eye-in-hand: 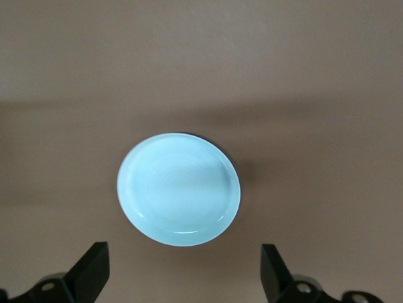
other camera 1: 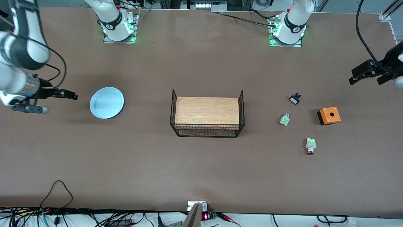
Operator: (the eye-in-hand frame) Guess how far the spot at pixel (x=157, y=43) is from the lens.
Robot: 0.350 meters
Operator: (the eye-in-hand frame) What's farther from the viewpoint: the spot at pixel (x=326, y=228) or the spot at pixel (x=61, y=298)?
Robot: The spot at pixel (x=326, y=228)
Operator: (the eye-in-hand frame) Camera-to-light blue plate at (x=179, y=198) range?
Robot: 0.411 meters
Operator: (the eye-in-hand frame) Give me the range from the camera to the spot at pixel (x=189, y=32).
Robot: 0.342 meters
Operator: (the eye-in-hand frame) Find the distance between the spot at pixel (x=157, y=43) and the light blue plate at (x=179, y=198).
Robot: 0.225 meters
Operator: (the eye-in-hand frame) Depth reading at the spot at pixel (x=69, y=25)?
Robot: 0.355 meters
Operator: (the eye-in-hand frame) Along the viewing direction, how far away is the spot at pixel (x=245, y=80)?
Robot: 0.352 meters
